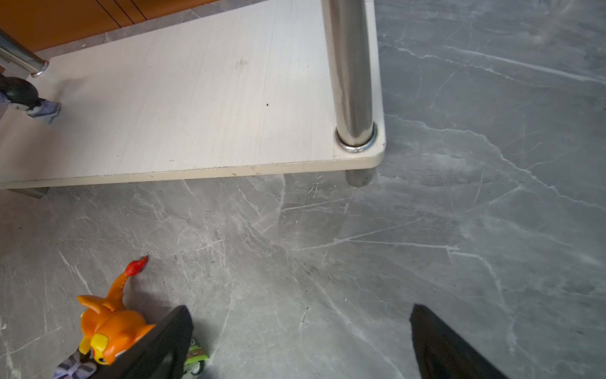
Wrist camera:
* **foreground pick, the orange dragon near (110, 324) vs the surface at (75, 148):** The orange dragon near (110, 324).
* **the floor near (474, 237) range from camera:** 0.184m.
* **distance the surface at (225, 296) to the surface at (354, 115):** 0.189m.
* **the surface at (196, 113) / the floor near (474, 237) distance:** 0.265m.
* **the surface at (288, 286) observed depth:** 0.204m.
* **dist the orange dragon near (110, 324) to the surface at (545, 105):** 0.425m.
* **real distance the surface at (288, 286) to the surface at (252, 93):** 0.167m.
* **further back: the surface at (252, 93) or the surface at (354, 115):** The surface at (252, 93).
